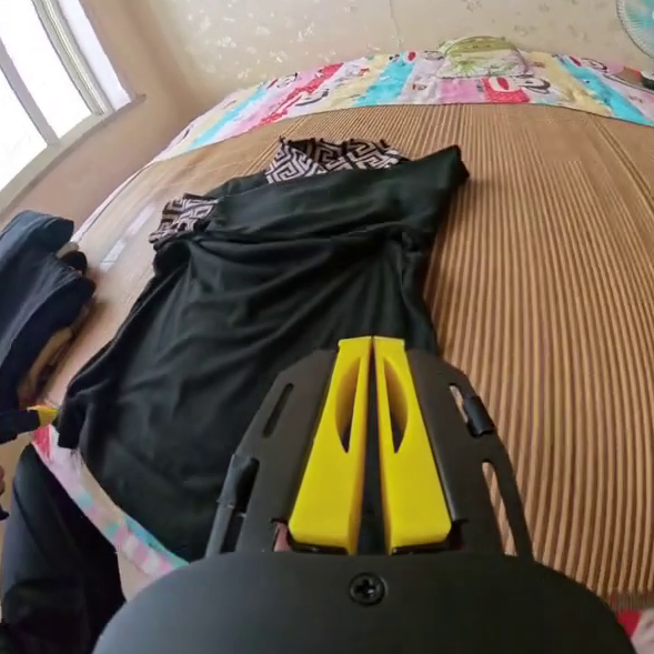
In terms of distance to the camera, which is greater: the surface at 111,438 or the bed at 611,274? surface at 111,438
Range to the surface at 371,178? Measure in cm. No need to be exact. 43
Compared to the surface at 630,451, how much farther from the lens is the surface at 215,450? Measure in cm. No need to be exact. 11
Could you estimate how far the surface at 350,240 is from the camera? Measure in cm. No need to be exact. 36
The surface at 565,161 is how far from the camera? Measure in cm. No need to be exact. 38
